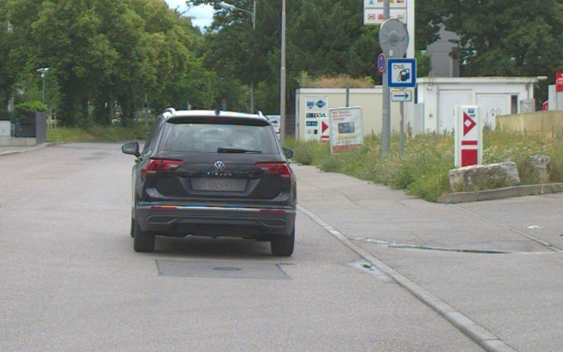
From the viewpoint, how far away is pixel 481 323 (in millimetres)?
15732

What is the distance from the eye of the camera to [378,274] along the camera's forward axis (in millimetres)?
20283

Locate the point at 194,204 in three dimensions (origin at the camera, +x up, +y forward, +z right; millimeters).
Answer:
(-304, 21597, -922)

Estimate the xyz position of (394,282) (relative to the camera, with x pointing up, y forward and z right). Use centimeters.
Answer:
(-102, 1958, 109)

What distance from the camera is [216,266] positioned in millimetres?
20445

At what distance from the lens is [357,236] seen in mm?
26296

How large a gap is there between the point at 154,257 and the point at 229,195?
1.04m

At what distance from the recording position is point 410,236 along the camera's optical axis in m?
26.2

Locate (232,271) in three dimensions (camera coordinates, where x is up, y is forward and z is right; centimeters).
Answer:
(-94, 2008, -48)

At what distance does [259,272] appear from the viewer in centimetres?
2021

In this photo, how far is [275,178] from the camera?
21536 millimetres

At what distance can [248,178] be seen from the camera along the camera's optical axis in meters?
21.6

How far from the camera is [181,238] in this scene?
21.6m
